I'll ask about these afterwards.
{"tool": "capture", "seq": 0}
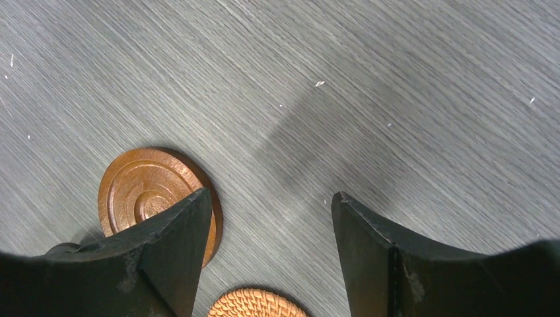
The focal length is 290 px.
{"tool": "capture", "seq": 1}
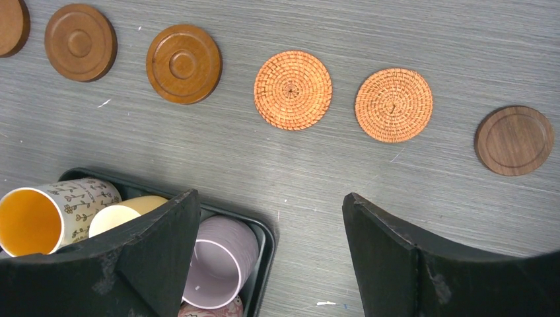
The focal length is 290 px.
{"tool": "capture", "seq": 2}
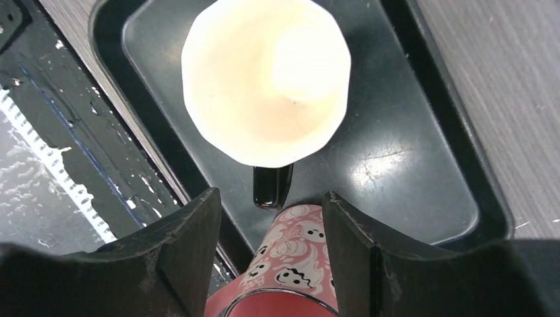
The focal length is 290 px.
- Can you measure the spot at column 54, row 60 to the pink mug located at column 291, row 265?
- Somewhere around 12.3in.
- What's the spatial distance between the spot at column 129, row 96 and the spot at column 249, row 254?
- Around 7.7in.
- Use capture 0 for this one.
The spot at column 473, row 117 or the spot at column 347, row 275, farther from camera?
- The farther one is the spot at column 473, row 117.
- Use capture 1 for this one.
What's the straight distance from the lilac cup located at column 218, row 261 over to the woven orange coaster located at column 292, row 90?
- Best guess: 10.6in.
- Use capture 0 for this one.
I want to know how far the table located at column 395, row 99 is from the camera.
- Its depth is about 6.6in.
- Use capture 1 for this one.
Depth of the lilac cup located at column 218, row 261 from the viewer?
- 16.6in.
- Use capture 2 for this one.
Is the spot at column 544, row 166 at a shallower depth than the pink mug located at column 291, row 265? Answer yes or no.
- No
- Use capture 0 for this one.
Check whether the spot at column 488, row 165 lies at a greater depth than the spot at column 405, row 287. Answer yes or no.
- Yes
